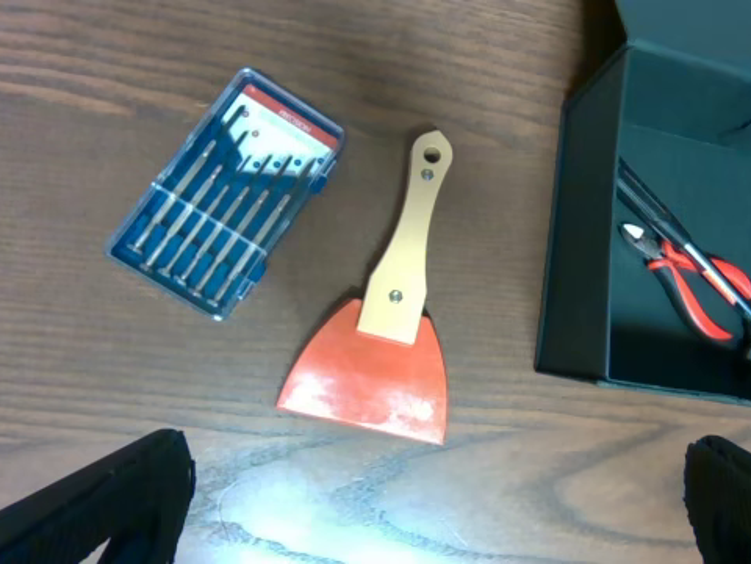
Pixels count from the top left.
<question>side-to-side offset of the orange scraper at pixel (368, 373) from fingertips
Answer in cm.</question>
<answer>left: 4.0 centimeters</answer>
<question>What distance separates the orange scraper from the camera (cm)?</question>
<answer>28.7 centimeters</answer>
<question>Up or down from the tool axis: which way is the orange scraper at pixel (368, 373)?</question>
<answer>down</answer>
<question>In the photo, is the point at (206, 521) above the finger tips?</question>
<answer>no</answer>
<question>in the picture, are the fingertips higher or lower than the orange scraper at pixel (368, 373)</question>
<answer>lower</answer>
